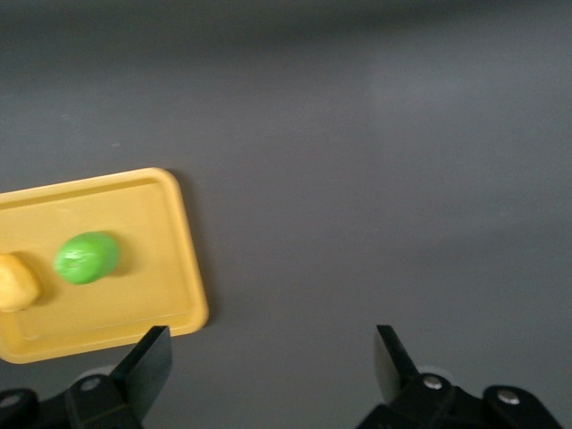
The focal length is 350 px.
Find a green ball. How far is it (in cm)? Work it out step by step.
Position in the image: (88, 256)
Edge pixels: (75, 237), (96, 279)
Apparent size = sqrt((96 - 75)**2 + (279 - 237)**2) = 47 px
True size ~ 6.9 cm
Distance from the camera = focal length * true size / apparent size = 350 * 6.9 / 47 = 51.4 cm
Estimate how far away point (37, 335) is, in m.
0.55
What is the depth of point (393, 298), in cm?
58.6
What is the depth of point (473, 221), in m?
0.57
